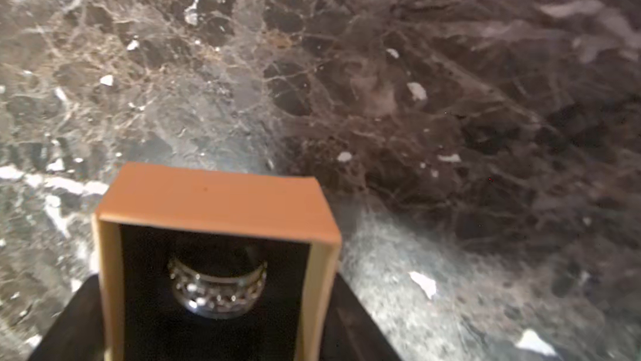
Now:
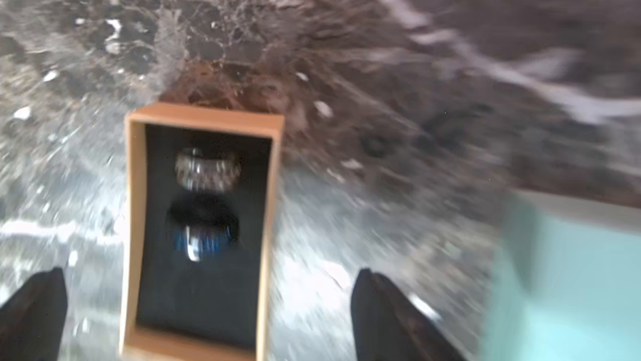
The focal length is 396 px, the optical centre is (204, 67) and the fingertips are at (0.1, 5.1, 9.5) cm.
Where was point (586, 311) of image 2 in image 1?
out of view
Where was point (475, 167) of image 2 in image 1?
[625, 176]
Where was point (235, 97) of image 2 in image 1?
[314, 73]
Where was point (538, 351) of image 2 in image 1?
out of view
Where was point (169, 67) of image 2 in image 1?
[246, 39]
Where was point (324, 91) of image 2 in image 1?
[419, 70]
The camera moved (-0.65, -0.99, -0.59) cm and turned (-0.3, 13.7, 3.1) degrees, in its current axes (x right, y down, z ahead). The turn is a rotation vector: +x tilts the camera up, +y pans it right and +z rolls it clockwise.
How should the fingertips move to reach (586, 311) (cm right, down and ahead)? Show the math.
Match in image 1: out of view, so can't triangulate
Estimated depth ≈ 10.8 cm
Right of the camera ≈ 10.5 cm
Down from the camera ≈ 6.2 cm
From the fingertips = (right, down, depth) - fingertips = (10.5, 6.2, 10.8) - (0.1, 5.1, 9.5) = (10.4, 1.1, 1.3) cm
Would closing now pinch that exact spot? no
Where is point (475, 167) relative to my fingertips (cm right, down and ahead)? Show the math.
Match in image 1: (625, 176)
Lens distortion: small
With the camera's turn undone = (625, 176) rotated by (0.3, -13.7, -3.1) degrees = (465, 138)
Shift in y = 138 - 167 = -29 px
Pixels from centre = 138 - 67 = 71 px
Depth = (focal length * move down - pixels from centre * move ahead) / shift = (396 * (-0.99) - 71 * (-0.59)) / (-29) = (-392.04 - (-41.89)) / (-29) = -350.15 / (-29) = 12.1 cm
Right of the camera ≈ 8.3 cm
Down from the camera ≈ 2.8 cm
From the fingertips = (right, down, depth) - fingertips = (8.3, 2.8, 12.1) - (0.1, 5.1, 9.5) = (8.2, -2.3, 2.6) cm
Would closing now pinch that exact spot? no
